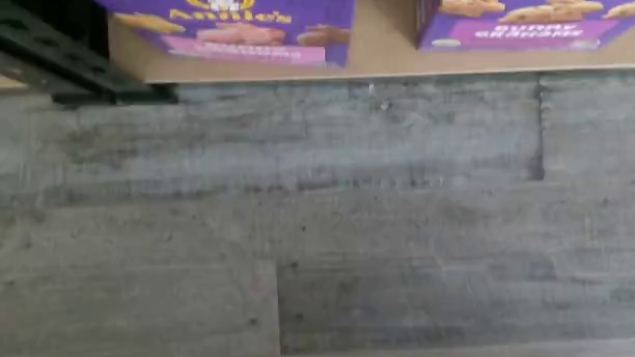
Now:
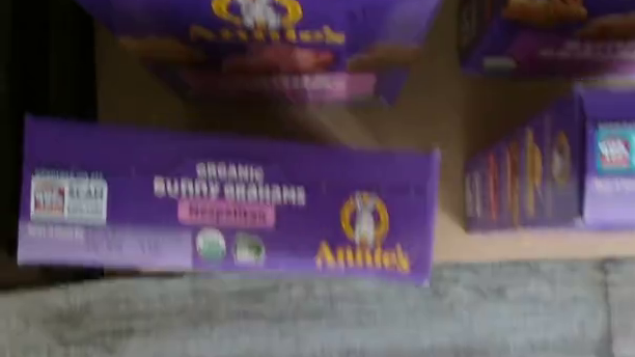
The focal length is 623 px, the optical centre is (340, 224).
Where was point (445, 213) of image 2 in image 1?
[399, 31]
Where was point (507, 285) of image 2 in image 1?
[456, 112]
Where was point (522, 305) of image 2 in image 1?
[468, 128]
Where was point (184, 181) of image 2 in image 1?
out of view
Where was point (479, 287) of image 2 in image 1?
[432, 114]
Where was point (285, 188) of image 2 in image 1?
out of view
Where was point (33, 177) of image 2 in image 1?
out of view
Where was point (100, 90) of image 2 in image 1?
out of view
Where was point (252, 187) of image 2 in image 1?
out of view
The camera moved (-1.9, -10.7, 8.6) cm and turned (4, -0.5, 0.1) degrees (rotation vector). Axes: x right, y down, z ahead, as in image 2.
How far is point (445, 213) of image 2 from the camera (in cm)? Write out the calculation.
Same point in image 1: (399, 31)
Lens distortion: small
With the camera's turn undone = (399, 31) rotated by (-4, 0.5, -0.1) degrees = (403, 77)
Disparity in y = 77 - 213 = -136 px
Pixels from centre = 77 - 224 = -147 px
Depth = (focal length × move down - pixels from centre × move ahead) / disparity = (623 × (-10.7) - (-147) × 8.6) / (-136) = (-6666.1 - (-1264.2)) / (-136) = -5401.9 / (-136) = 39.7 cm
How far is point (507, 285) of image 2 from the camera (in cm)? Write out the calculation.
Same point in image 1: (456, 112)
Lens distortion: small
With the camera's turn undone = (456, 112) rotated by (-4, 0.5, -0.1) degrees = (460, 156)
Disparity in y = 156 - 285 = -129 px
Pixels from centre = 156 - 224 = -68 px
Depth = (focal length × move down - pixels from centre × move ahead) / disparity = (623 × (-10.7) - (-68) × 8.6) / (-129) = (-6666.1 - (-584.8)) / (-129) = -6081.3 / (-129) = 47.1 cm
